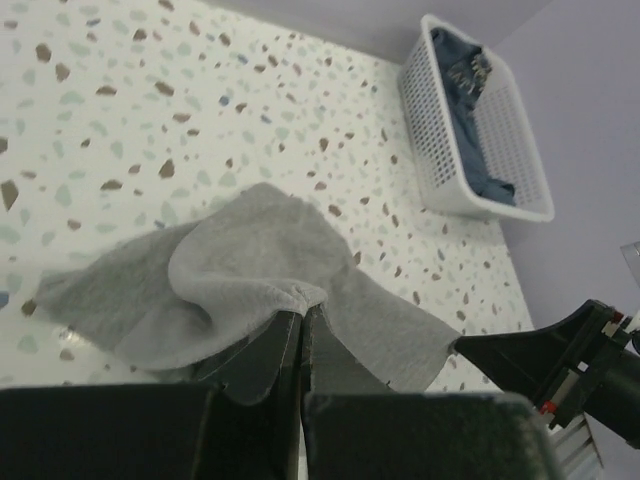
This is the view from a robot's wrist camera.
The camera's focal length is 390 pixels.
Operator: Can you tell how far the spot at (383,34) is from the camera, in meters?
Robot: Around 0.699 m.
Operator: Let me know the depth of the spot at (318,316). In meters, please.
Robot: Around 0.121 m.
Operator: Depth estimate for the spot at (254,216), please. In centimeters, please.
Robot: Around 44.0 cm.
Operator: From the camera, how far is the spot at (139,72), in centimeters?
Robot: Around 42.8 cm.
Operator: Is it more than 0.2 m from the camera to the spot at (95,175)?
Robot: Yep.
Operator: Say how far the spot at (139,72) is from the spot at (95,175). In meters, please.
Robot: Around 0.139 m.
